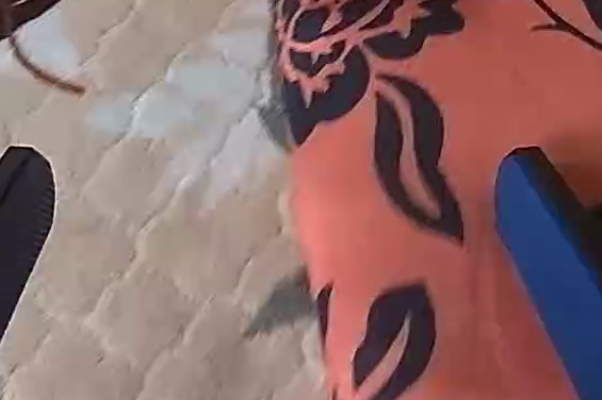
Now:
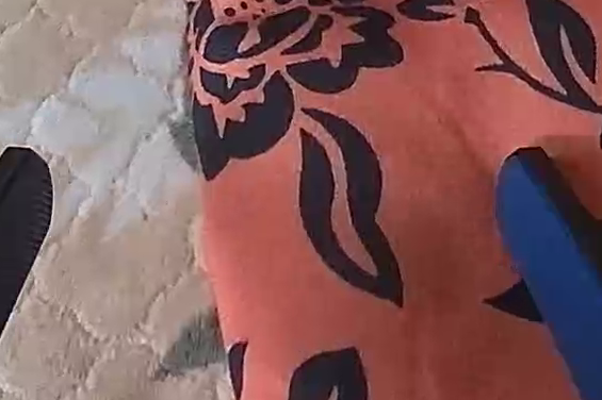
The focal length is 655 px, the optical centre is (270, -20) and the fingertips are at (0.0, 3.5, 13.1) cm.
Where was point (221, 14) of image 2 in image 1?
[306, 1]
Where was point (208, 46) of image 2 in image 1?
[295, 29]
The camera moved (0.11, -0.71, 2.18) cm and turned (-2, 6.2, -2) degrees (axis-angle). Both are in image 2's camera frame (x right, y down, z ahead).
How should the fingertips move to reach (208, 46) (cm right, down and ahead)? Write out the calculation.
In image 1: (295, 29)
Lens distortion: small
Corrected for the turn = (295, 29) rotated by (2, -6.2, 2) degrees = (223, 6)
Disparity in y = 6 - 46 = -40 px
Pixels from centre = 6 - (-20) = 26 px
Depth = (focal length * move down - pixels from centre * move ahead) / disparity = (655 * (-0.71) - 26 * 2.18) / (-40) = (-465.05 - 56.68) / (-40) = -521.73 / (-40) = 13.0 cm
Right of the camera = (x - centre x) * depth / focal length = (208 - 270) * 13.0 / 655 = -1.2 cm
Down from the camera = (y - centre y) * depth / focal length = (46 - (-20)) * 13.0 / 655 = 1.3 cm
From the fingertips = (right, down, depth) - fingertips = (-1.2, 1.3, 13.0) - (0.0, 3.5, 13.1) = (-1.2, -2.2, -0.1) cm
Between the fingers? no
